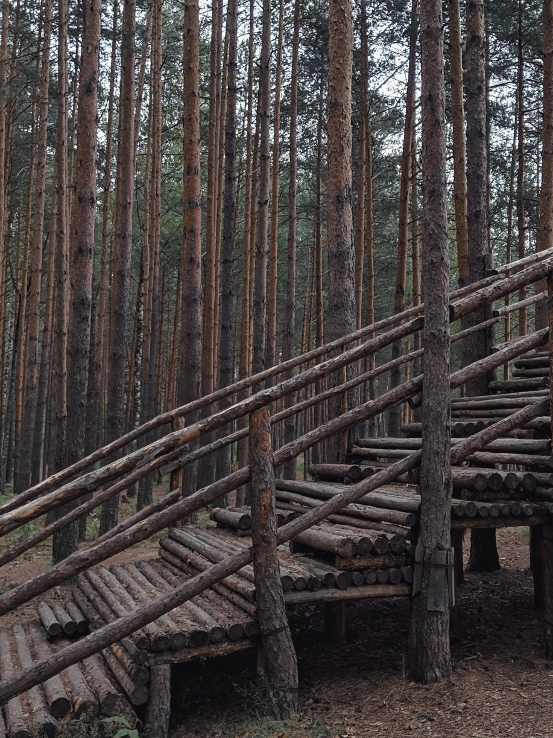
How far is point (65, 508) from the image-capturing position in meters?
13.8

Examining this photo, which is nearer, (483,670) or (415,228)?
(483,670)

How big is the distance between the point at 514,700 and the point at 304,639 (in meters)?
2.35

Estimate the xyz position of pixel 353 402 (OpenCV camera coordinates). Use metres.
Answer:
(0.86, 0.36, 8.11)

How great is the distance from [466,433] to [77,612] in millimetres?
3972

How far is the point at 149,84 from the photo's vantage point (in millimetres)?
19603

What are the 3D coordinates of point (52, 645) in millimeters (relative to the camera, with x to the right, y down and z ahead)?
(-1726, 2126, 6022)

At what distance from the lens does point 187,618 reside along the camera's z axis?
5.26 metres

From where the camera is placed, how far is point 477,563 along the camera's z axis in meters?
9.86

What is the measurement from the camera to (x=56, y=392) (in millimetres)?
13049

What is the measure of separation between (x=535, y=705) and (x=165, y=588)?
3006mm

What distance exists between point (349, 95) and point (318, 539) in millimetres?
5162

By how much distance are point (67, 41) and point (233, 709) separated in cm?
1473

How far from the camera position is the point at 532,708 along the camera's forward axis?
5049 mm

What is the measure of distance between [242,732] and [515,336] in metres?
23.6

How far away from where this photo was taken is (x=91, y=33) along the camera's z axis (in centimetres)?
1021

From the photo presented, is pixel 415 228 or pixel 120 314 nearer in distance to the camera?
pixel 120 314

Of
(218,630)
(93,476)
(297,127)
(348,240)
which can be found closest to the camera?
(218,630)

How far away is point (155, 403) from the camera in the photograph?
21483mm

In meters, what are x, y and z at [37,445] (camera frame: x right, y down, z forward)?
(-7.31, 2.29, 23.43)

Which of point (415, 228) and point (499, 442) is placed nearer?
point (499, 442)

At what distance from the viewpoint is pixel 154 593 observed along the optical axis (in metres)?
6.15

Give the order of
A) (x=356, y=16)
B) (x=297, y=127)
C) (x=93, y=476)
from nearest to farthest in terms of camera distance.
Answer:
(x=93, y=476), (x=356, y=16), (x=297, y=127)
